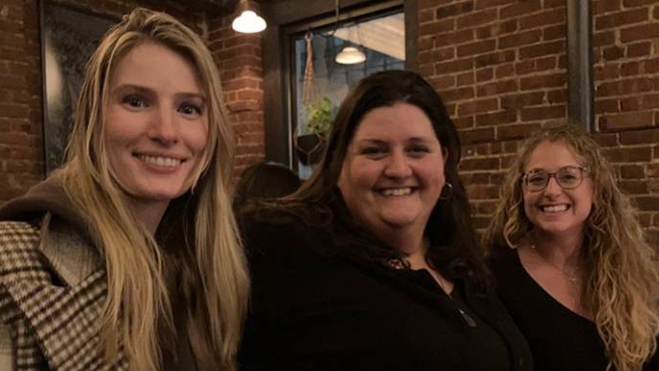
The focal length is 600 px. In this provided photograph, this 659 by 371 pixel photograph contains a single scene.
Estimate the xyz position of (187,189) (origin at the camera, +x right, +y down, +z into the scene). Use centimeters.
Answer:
(-30, 1, 125)

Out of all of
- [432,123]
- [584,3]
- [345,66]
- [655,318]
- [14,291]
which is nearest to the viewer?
[14,291]

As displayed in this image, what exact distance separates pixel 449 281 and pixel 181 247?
2.46 ft

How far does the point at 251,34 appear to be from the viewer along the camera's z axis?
4.82 meters

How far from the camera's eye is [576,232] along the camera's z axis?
7.02 ft

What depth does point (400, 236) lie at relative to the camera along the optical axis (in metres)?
1.59

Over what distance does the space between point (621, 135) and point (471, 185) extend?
855 mm

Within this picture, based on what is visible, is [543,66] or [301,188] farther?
[543,66]

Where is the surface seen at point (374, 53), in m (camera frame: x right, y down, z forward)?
(0.33, -0.98, 4.43)

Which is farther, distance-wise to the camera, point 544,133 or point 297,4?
point 297,4

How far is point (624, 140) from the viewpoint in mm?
3093

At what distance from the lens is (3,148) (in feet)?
11.8

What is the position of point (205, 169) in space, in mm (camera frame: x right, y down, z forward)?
(-269, -36, 1292)

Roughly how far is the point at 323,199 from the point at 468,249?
494 millimetres

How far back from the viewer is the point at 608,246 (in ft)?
6.91

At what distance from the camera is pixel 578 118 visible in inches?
122

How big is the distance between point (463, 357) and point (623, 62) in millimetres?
2317

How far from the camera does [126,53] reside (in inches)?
44.8

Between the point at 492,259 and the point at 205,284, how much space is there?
1.20 metres

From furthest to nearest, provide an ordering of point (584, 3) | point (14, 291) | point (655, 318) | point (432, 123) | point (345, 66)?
point (345, 66) → point (584, 3) → point (655, 318) → point (432, 123) → point (14, 291)

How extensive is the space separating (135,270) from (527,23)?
2912 mm

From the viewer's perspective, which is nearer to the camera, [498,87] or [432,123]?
[432,123]

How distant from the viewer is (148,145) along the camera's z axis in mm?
1135
